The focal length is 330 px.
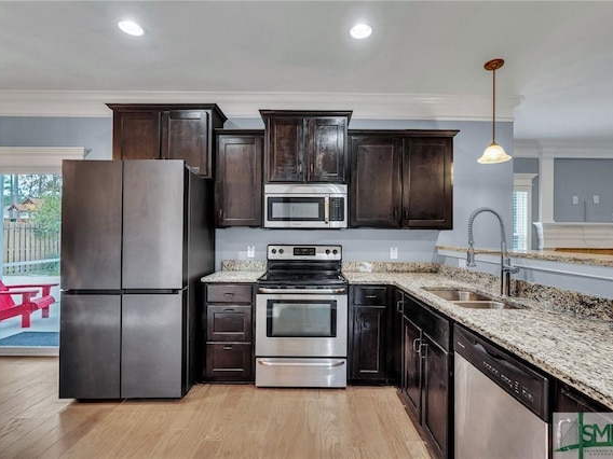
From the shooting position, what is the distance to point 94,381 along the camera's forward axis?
267cm

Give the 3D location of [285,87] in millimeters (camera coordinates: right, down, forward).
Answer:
(-211, -1454, 3436)

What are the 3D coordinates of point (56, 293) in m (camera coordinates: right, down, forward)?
(-2.82, 0.73, 3.88)

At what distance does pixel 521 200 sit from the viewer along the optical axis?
5.44 m

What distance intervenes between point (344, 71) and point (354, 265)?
1.94 metres

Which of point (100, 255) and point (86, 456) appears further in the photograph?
point (100, 255)

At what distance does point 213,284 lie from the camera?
3003 millimetres

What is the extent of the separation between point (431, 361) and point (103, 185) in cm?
270

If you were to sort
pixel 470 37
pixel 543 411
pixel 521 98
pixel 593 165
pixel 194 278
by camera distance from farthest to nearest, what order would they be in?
pixel 593 165 > pixel 521 98 > pixel 194 278 > pixel 470 37 > pixel 543 411

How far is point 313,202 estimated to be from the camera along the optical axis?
3.23 metres

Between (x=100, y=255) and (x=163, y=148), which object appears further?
(x=163, y=148)

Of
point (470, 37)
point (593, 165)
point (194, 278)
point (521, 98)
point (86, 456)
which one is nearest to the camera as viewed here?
point (86, 456)

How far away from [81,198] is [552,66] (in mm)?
4137

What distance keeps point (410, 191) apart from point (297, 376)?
2.05 m

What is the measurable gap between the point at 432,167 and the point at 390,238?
0.87m

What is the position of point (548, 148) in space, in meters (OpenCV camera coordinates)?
(3.97, -1.33, 5.33)

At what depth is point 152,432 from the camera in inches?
90.8

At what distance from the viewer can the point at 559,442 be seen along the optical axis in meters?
1.02

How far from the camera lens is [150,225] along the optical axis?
2.66 m

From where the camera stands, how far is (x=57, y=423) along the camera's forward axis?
7.98 ft

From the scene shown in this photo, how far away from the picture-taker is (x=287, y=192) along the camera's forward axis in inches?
127

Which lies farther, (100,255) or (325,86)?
(325,86)

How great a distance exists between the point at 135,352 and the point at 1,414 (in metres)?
1.01
